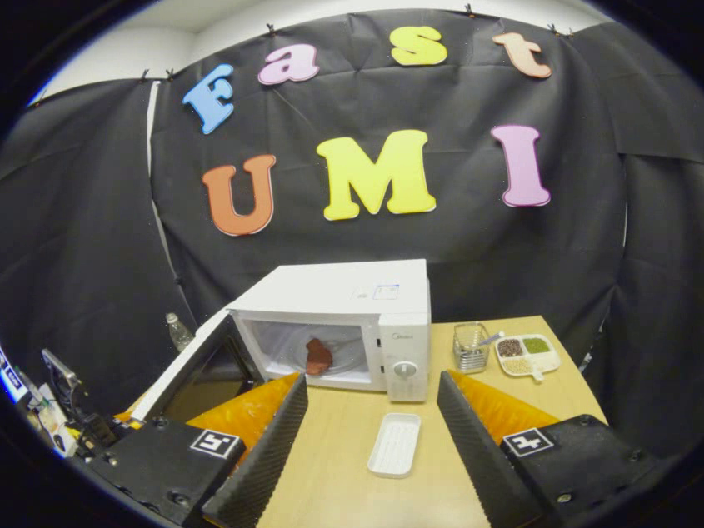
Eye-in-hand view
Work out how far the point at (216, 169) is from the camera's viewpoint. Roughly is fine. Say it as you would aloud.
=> Nine hundred one millimetres
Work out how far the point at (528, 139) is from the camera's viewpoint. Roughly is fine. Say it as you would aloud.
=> Six hundred thirty-five millimetres
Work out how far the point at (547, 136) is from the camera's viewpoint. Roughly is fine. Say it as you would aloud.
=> Six hundred three millimetres
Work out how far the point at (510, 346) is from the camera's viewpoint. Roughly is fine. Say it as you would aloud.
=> Six hundred ten millimetres
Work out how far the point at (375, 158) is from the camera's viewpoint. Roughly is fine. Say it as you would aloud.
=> Eight hundred fifteen millimetres
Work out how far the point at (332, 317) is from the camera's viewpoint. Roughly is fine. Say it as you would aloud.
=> Four hundred eighty-three millimetres
